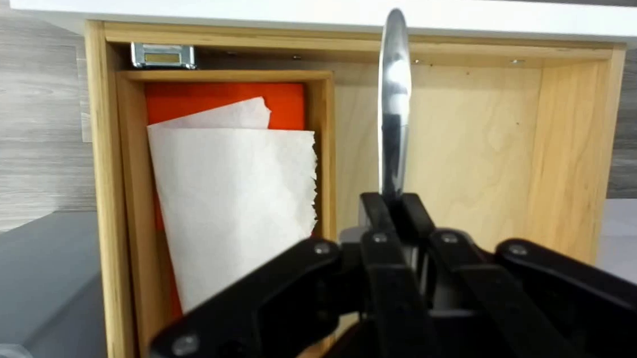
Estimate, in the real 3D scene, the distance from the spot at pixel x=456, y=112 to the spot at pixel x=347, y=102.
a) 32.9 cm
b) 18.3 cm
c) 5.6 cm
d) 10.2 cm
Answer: d) 10.2 cm
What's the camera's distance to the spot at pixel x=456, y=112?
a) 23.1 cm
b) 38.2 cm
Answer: b) 38.2 cm
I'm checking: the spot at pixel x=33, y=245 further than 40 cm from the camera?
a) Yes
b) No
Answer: a) Yes
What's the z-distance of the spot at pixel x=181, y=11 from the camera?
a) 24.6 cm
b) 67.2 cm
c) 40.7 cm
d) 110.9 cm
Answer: a) 24.6 cm
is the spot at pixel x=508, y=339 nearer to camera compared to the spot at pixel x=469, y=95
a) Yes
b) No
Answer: a) Yes
